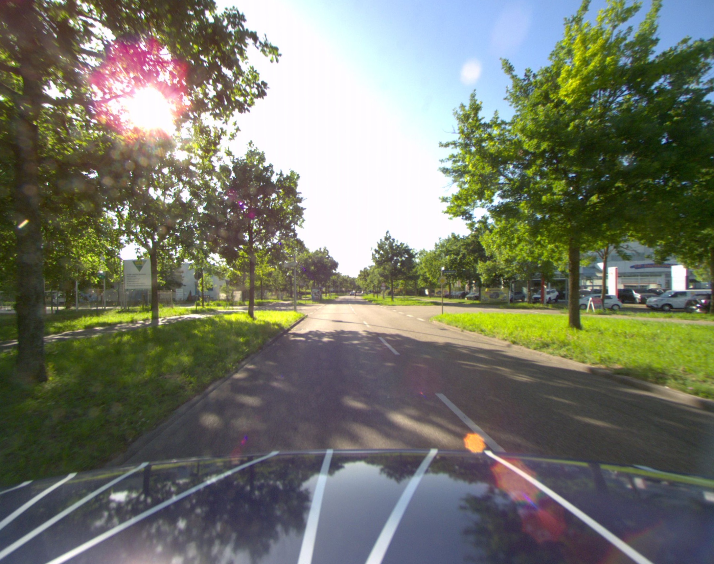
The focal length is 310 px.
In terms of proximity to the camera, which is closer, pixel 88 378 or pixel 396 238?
pixel 88 378

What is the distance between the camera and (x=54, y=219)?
13.2 metres

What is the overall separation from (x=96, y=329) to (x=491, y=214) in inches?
618

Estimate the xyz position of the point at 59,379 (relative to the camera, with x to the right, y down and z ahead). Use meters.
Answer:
(-5.27, 1.72, 4.91)

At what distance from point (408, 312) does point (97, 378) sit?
22672mm

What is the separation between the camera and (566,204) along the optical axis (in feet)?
29.9

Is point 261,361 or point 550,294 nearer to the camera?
point 261,361

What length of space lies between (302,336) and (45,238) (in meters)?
15.4

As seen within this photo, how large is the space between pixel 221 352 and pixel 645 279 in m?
55.2

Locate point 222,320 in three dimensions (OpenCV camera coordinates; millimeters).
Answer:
(-7215, 2055, 15650)

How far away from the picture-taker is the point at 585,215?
29.4ft

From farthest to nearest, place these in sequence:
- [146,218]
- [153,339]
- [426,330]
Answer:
[426,330] > [153,339] > [146,218]

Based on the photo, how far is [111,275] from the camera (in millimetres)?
29944

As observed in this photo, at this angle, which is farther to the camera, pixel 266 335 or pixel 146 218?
pixel 266 335

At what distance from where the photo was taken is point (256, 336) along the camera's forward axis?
1060 centimetres

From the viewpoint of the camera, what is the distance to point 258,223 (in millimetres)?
14988

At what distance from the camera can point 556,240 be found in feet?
37.9

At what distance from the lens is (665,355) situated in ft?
24.5

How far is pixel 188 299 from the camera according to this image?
4822 centimetres

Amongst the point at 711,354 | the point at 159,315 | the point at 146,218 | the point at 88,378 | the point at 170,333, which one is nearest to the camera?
the point at 88,378

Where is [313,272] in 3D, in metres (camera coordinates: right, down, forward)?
(-7.83, -1.68, 53.03)

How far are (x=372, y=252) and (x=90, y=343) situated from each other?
42.3 m

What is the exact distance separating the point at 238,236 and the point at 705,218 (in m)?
14.7
